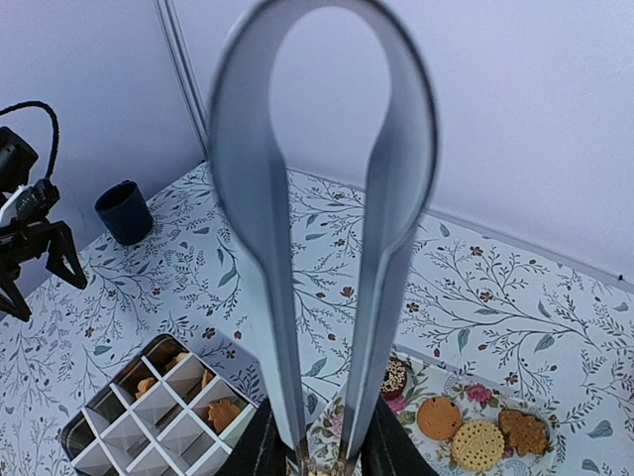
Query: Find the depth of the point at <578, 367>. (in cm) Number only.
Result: 26.4
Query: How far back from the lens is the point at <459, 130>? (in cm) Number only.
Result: 39.9
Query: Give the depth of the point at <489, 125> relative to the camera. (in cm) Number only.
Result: 36.7
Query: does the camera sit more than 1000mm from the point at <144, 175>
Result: no
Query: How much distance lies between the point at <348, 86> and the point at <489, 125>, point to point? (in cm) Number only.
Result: 21.3
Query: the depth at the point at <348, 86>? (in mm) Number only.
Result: 466
